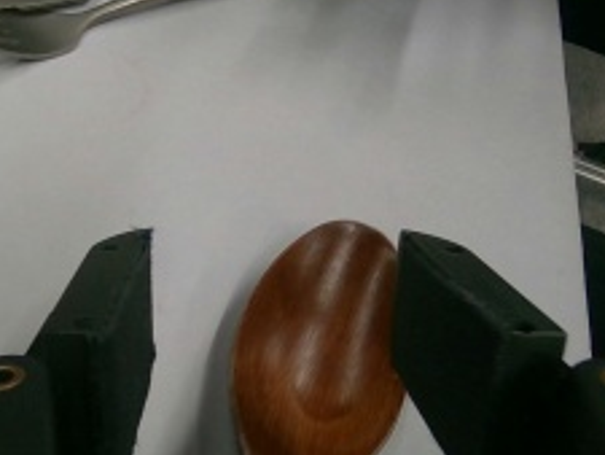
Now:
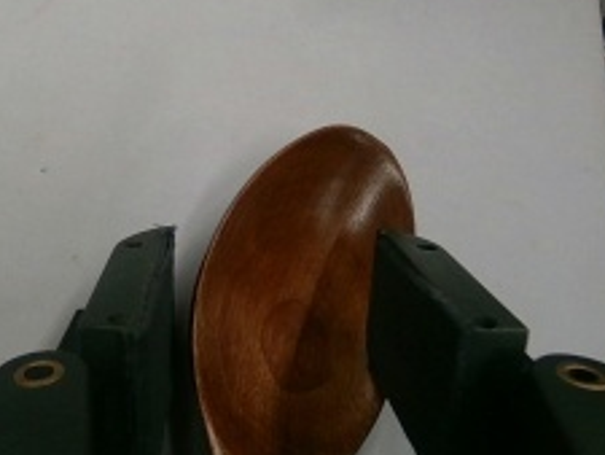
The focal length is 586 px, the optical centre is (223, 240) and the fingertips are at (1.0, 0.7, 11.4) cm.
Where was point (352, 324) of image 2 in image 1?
[369, 369]
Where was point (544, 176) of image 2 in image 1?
[524, 273]
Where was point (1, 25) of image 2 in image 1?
[103, 123]
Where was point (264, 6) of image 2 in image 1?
[305, 121]
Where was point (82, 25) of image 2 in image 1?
[164, 127]
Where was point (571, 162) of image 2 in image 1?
[546, 264]
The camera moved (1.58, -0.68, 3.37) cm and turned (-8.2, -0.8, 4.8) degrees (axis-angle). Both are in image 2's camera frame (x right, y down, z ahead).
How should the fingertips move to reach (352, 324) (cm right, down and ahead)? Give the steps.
In image 1: (369, 369)
Lens distortion: small
Corrected for the turn = (369, 369) rotated by (8.2, 0.8, -4.8) degrees = (381, 271)
Shift in y = 271 - 324 = -53 px
Pixels from centre = 271 - 240 = 31 px
Depth = (focal length * move down - pixels from centre * move ahead) / shift = (586 * (-0.68) - 31 * 3.37) / (-53) = (-398.48 - 104.47) / (-53) = -502.95 / (-53) = 9.5 cm
Right of the camera = (x - centre x) * depth / focal length = (352 - 223) * 9.5 / 586 = 2.1 cm
Down from the camera = (y - centre y) * depth / focal length = (324 - 240) * 9.5 / 586 = 1.4 cm
From the fingertips = (right, down, depth) - fingertips = (2.1, 1.4, 9.5) - (1.0, 0.7, 11.4) = (1.1, 0.7, -1.9) cm
Would closing now pinch that exact spot? yes
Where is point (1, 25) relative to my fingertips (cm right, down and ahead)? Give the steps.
In image 1: (103, 123)
Lens distortion: small
Corrected for the turn = (103, 123) rotated by (8.2, 0.8, -4.8) degrees = (94, 44)
Shift in x = 94 - 1 = 93 px
Pixels from centre = 94 - 223 = -129 px
Depth = (focal length * move right - pixels from centre * move ahead) / shift = (586 * 1.58 - (-129) * 3.37) / 93 = (925.88 - (-434.73)) / 93 = 1360.61 / 93 = 14.6 cm
Right of the camera = (x - centre x) * depth / focal length = (1 - 223) * 14.6 / 586 = -5.5 cm
Down from the camera = (y - centre y) * depth / focal length = (25 - 240) * 14.6 / 586 = -5.4 cm
From the fingertips = (right, down, depth) - fingertips = (-5.5, -5.4, 14.6) - (1.0, 0.7, 11.4) = (-6.5, -6.1, 3.2) cm
Would closing now pinch that exact spot? no
